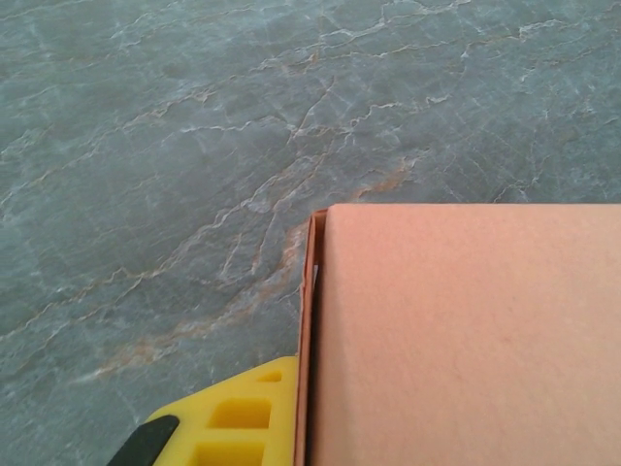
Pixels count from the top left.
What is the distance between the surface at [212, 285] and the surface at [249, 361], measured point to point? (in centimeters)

Around 3.6 cm.

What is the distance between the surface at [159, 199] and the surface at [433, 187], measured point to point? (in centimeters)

Around 13.5 cm.

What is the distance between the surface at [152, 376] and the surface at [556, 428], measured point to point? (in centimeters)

Around 14.2 cm.

